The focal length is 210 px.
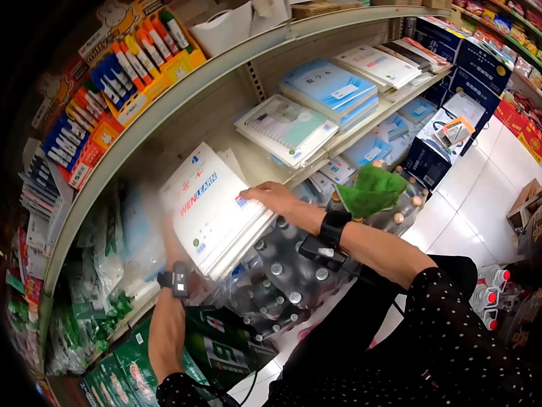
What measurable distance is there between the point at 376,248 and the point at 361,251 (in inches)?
1.03

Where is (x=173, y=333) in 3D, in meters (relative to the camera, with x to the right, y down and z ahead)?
(-0.187, 0.231, 0.297)

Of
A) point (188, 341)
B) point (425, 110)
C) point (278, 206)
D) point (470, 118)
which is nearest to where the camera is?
point (278, 206)

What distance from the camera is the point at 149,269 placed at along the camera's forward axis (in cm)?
43.0

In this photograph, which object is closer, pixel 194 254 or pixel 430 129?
pixel 194 254

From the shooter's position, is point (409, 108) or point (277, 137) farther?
point (409, 108)

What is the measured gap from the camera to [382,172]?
1.417 feet

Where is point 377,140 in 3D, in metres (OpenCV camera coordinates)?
(0.445, -0.275, 0.782)

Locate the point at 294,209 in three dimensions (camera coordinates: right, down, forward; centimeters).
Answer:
(4.0, 1.0, 35.4)

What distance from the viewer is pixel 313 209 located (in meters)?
0.342

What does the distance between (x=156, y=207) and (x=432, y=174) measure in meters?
0.911

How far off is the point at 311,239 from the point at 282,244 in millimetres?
211

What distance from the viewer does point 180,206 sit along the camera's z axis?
1.437ft

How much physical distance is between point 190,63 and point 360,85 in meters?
0.469

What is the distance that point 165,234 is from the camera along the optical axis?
0.425 m

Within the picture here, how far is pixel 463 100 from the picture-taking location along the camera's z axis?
0.586m

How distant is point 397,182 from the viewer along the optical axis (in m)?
0.402

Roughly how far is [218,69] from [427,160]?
0.726 meters

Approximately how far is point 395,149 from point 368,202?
565mm

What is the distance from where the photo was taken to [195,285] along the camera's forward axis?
72.2 cm

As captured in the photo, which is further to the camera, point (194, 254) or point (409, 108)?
point (409, 108)

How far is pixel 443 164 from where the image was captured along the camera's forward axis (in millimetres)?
530

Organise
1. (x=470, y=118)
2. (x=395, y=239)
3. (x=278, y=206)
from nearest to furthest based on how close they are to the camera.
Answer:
(x=395, y=239)
(x=278, y=206)
(x=470, y=118)
